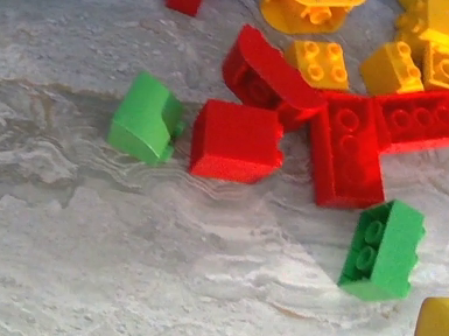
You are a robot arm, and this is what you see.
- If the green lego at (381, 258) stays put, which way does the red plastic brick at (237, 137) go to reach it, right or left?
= right
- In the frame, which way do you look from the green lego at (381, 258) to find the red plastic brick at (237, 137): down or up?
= up
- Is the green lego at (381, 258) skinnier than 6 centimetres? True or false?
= True.
